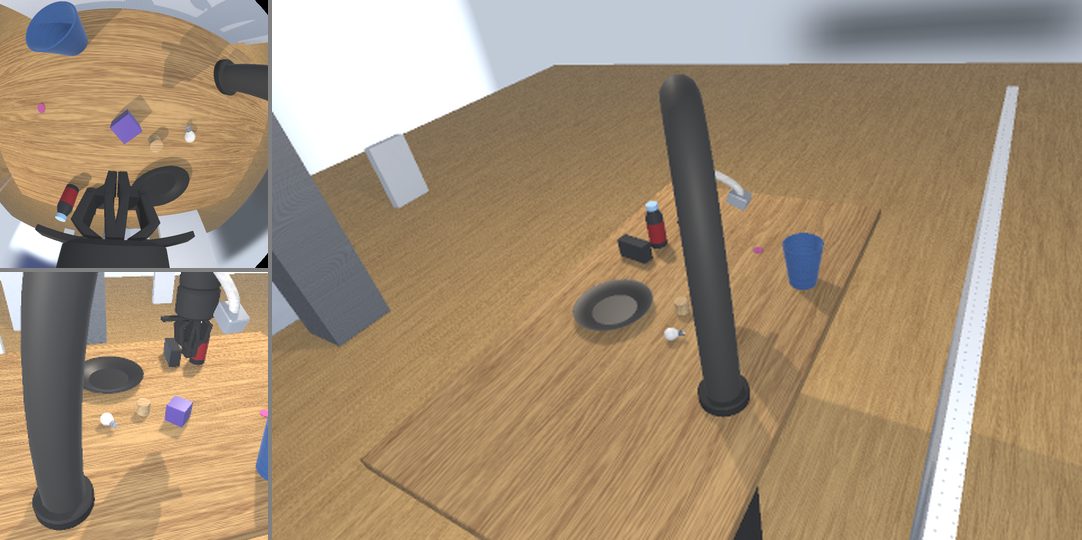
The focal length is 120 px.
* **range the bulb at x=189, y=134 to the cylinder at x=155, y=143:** 0.08 m
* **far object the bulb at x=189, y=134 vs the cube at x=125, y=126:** the bulb
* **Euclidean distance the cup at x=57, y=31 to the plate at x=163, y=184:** 0.45 m
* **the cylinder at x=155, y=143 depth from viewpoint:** 0.24 m
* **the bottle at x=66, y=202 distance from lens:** 0.24 m
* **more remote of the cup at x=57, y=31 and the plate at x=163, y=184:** the plate
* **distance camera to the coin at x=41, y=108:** 0.21 m
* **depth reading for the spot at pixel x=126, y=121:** 0.20 m
